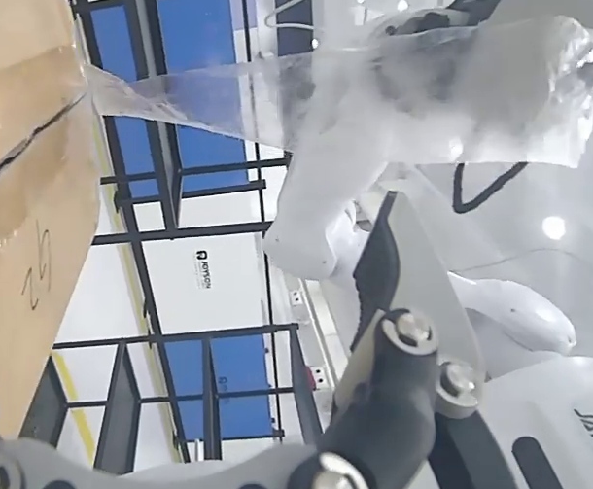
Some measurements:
<question>Depth to the surface at column 233, row 268, please. Give it in m. Roughly is fine. Return JSON.</question>
<answer>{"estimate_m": 3.6}</answer>
<question>How far do you reckon the surface at column 233, row 268 is from the surface at column 261, row 421? Give it in m. Roughly is fine. Return JSON.</question>
<answer>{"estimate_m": 1.1}</answer>
<question>What distance separates the surface at column 137, row 286 from the camera? Give it in m. Roughly is fine. Return JSON.</question>
<answer>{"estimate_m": 3.5}</answer>
